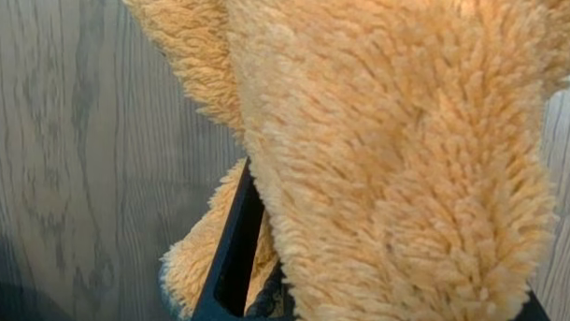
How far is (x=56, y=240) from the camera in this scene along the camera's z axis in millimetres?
582

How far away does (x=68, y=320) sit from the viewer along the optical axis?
0.597 metres

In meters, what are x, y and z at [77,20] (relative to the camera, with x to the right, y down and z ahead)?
(-0.188, -0.127, 0.538)

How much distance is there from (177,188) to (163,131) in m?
0.055

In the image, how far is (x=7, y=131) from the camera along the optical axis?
56.3 cm

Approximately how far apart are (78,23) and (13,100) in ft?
0.314

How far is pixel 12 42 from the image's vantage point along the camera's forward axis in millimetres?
546

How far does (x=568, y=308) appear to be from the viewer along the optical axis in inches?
22.55

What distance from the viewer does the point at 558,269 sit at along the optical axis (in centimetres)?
56.5

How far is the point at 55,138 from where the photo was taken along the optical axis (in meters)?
0.561

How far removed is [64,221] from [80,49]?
0.164 m

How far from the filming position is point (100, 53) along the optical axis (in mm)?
544

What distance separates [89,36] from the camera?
54.1 centimetres

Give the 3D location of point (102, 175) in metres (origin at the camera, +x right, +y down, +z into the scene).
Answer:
(-0.173, 0.013, 0.566)

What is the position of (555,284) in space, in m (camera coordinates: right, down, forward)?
(0.258, 0.117, 0.569)
